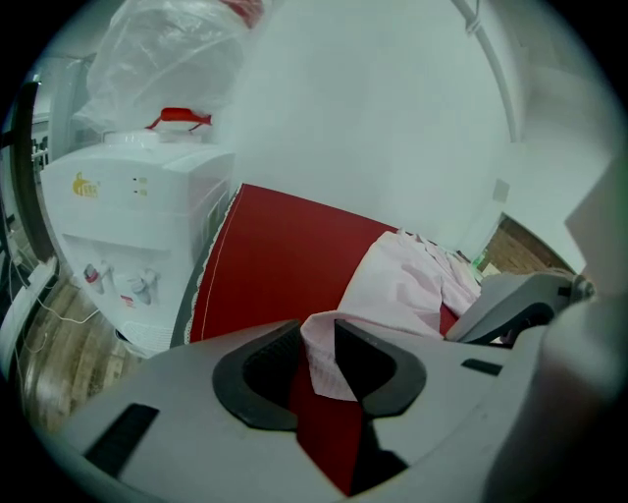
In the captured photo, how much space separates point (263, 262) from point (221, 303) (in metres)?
0.066

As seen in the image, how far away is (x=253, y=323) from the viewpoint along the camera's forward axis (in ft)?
0.333

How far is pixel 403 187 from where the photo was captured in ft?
1.818

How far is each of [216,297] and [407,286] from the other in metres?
0.254

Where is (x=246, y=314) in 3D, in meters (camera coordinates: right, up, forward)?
(-0.055, -0.051, 0.105)

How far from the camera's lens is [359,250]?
11.30 inches

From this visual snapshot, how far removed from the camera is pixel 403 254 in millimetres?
334

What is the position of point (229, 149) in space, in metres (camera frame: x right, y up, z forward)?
(-0.225, 0.257, 0.305)

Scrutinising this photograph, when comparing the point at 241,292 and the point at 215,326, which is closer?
the point at 215,326

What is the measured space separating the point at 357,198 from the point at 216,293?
530mm

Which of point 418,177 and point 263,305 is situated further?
point 418,177

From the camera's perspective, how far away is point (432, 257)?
1.606 ft

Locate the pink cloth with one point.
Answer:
(324,343)

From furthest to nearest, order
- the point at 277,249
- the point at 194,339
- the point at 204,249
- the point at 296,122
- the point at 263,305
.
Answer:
1. the point at 296,122
2. the point at 277,249
3. the point at 204,249
4. the point at 263,305
5. the point at 194,339

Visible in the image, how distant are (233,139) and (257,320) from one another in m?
0.419

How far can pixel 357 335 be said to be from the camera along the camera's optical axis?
75mm

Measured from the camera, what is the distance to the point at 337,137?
372 millimetres

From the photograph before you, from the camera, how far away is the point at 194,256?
151mm
